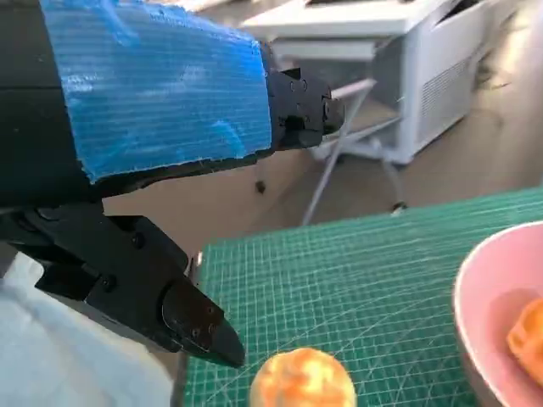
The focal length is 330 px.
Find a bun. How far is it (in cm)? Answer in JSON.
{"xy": [303, 382], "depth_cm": 23.7}
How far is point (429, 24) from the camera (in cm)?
115.3
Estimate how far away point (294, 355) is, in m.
0.26
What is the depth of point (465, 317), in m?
0.23
